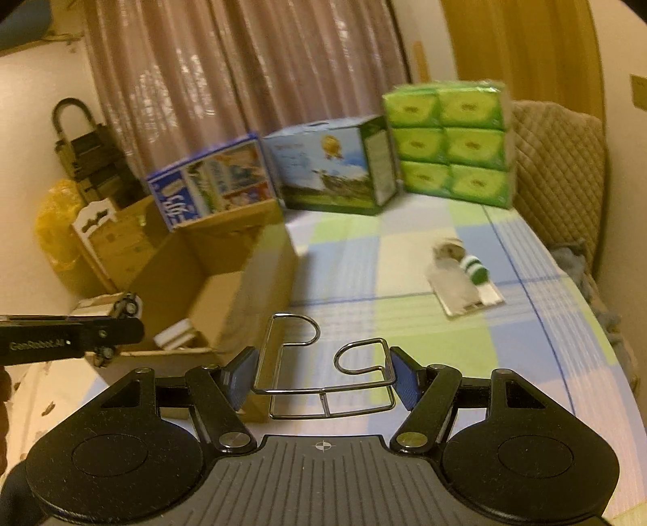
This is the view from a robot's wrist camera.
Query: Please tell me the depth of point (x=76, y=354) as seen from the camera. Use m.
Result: 0.125 metres.
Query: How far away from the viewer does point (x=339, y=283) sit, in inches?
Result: 19.2 inches.
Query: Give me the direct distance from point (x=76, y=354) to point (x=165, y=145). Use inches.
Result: 74.7 inches.
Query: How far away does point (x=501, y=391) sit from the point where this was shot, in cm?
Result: 6.9 centimetres.
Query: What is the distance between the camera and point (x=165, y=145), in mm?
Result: 1581 millimetres.
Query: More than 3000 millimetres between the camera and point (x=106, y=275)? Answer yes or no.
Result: No.
